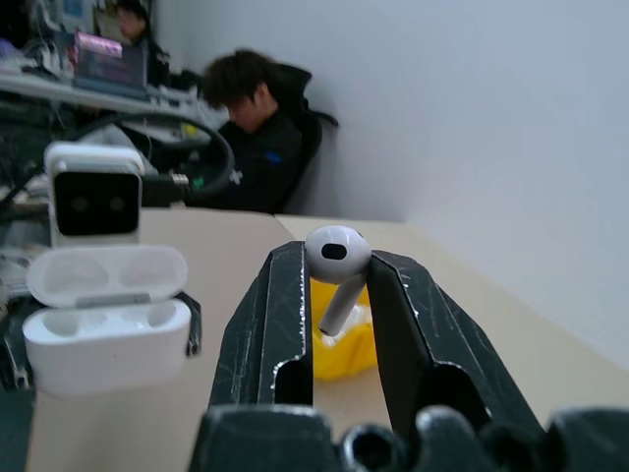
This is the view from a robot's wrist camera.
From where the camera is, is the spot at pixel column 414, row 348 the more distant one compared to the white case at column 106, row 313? No
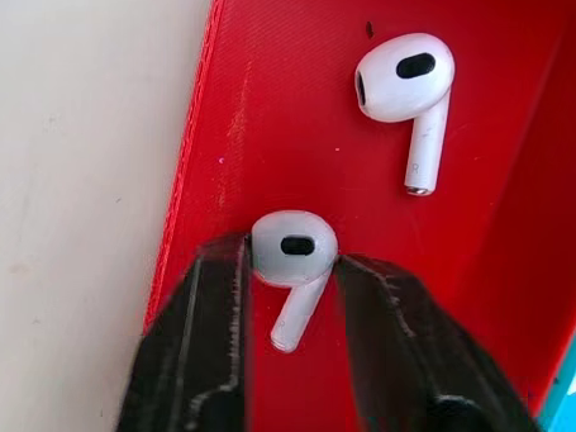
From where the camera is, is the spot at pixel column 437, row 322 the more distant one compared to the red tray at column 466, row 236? No
